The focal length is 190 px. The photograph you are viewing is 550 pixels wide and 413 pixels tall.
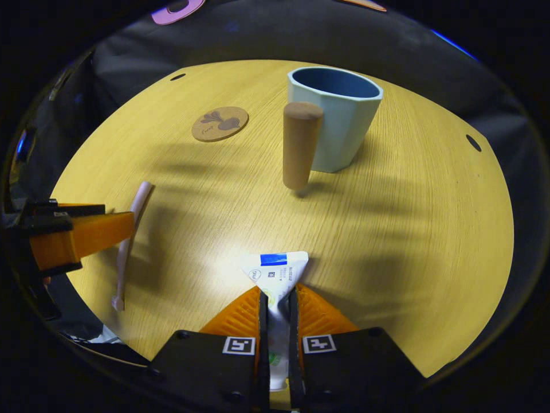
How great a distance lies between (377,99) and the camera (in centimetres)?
9.5

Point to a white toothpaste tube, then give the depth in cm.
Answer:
[277,272], 12.1 cm

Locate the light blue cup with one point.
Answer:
[337, 123]

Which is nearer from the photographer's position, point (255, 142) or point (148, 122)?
point (255, 142)

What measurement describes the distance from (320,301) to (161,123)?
361 mm

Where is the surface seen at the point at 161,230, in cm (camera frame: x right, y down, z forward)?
(-11.9, 2.8, 16.5)

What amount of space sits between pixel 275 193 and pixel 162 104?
366 millimetres

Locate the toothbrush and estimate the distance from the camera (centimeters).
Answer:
(138, 201), 17.1 centimeters

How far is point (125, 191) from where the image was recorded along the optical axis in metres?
0.191

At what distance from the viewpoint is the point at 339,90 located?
0.140m

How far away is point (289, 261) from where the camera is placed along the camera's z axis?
127 millimetres

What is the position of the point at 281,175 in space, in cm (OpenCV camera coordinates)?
(0.7, -3.6, 18.3)

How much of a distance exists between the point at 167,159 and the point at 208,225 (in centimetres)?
12.7

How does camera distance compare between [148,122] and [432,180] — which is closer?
[432,180]

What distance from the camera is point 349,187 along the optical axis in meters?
0.172

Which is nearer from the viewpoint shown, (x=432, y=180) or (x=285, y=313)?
(x=285, y=313)

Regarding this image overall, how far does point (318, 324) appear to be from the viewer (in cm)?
7.9

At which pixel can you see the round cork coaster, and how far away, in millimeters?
[220, 123], 222 millimeters

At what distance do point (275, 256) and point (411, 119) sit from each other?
34.0 centimetres

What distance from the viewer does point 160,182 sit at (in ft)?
0.626

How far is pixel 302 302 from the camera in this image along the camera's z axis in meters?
0.105
